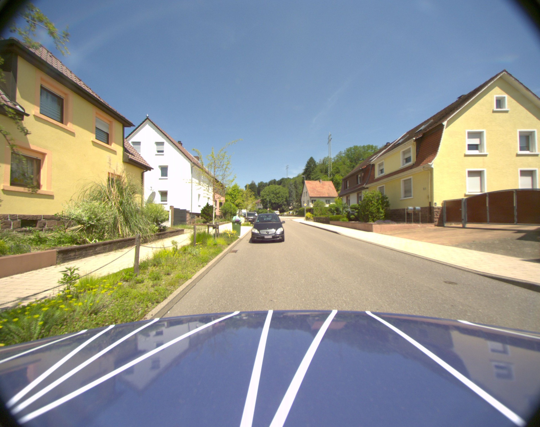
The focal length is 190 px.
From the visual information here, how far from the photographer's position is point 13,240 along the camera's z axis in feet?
19.0

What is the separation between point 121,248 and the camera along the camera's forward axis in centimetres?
736

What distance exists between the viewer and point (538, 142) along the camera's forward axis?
1249cm

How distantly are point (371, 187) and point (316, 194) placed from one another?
118 feet

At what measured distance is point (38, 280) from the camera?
4.42m

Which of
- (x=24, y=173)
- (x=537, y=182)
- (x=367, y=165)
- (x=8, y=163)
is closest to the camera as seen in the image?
(x=8, y=163)

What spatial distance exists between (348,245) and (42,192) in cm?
1296

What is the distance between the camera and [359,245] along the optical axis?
9.40 m

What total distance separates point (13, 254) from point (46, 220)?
314 centimetres

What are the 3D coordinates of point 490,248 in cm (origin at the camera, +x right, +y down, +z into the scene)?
(786, 119, 681)

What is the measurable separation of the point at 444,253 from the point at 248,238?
10.1m

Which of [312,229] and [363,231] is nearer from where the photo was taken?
[363,231]

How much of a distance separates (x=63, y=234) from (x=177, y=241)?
14.5 feet

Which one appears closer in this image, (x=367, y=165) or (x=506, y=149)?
(x=506, y=149)

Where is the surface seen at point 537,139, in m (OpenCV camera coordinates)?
(17.59, -5.03, 12.50)

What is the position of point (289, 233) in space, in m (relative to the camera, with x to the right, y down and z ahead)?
(1.55, 1.44, 15.63)

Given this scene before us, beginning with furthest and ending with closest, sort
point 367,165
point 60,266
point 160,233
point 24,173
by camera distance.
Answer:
point 367,165 > point 160,233 > point 24,173 > point 60,266

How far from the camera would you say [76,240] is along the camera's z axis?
6363 mm

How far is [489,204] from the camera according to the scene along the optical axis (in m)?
9.82

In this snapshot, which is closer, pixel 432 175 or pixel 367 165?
pixel 432 175

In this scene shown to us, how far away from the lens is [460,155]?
12530 millimetres

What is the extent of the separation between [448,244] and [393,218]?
30.8 feet

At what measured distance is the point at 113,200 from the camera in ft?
27.8
